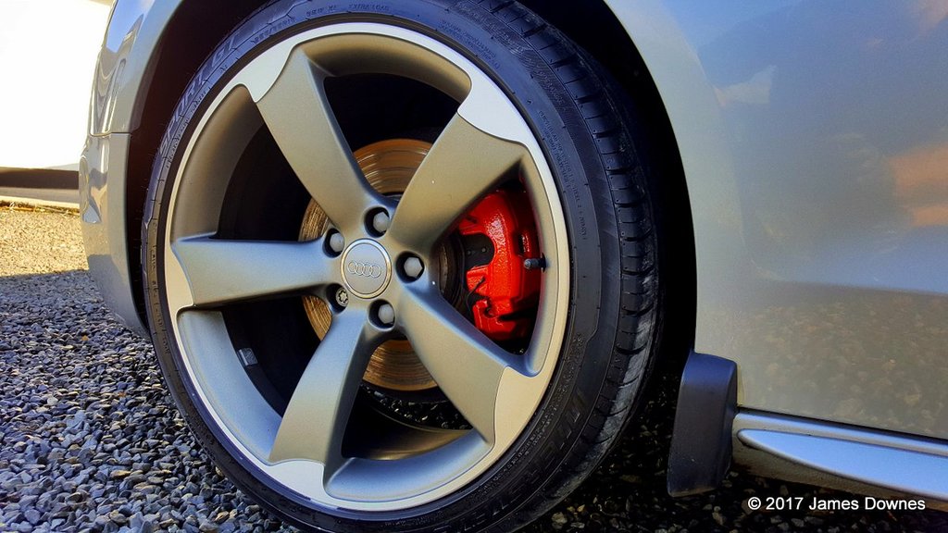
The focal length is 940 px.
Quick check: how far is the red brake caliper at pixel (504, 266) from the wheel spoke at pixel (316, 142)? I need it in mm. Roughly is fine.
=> Roughly 248 millimetres.
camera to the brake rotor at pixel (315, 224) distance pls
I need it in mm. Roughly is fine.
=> Roughly 1221 millimetres.
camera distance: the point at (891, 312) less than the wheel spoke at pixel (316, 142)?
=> Yes.
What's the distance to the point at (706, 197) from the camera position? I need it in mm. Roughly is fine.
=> Roughly 834 millimetres.
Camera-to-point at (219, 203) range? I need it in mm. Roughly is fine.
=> Roughly 1106 millimetres.
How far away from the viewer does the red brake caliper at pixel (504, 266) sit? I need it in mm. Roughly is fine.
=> Roughly 1059 millimetres.
